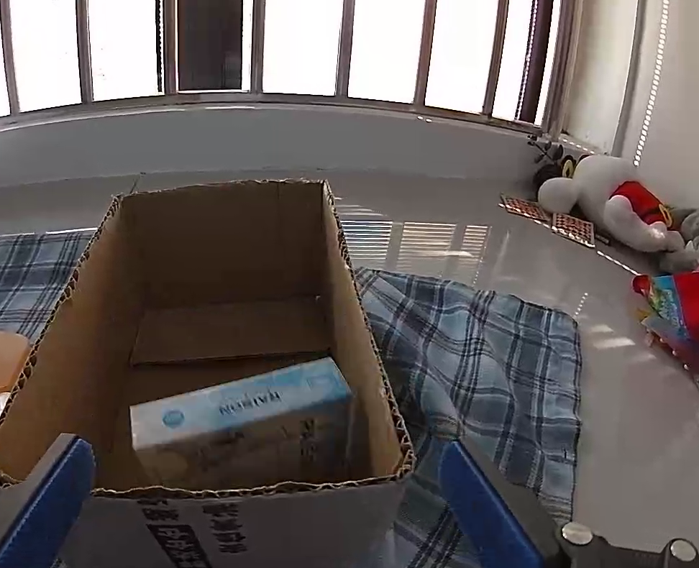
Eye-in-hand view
Prompt: what is distance of the spot at pixel (304, 272) to the camera
Response: The camera is 12.2 inches from the spot at pixel (304, 272).

Prompt: the depth at the spot at pixel (280, 220)?
Response: Roughly 11.2 inches.

Prompt: camera to the spot at pixel (480, 487) longer than camera to the spot at pixel (421, 324)? (yes/no)
Response: No

Prompt: Compared with the spot at pixel (250, 513), is the spot at pixel (442, 131) closer to the camera? (yes/no)
Response: No

Prompt: Distance of the spot at pixel (111, 394) from the lens?
Response: 8.3 inches.

